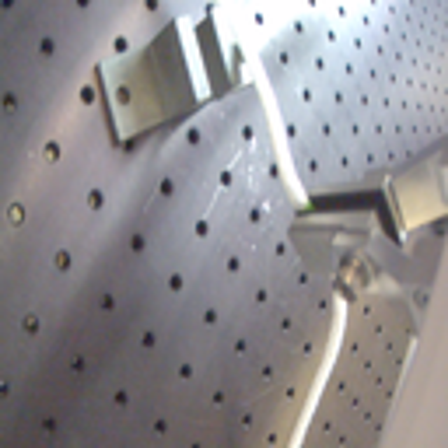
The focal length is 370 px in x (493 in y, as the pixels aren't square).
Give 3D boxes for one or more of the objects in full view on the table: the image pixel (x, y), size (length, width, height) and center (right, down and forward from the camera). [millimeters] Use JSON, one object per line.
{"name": "metal bracket", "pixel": [183, 68], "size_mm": [56, 29, 29], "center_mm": [-23, -50, 157]}

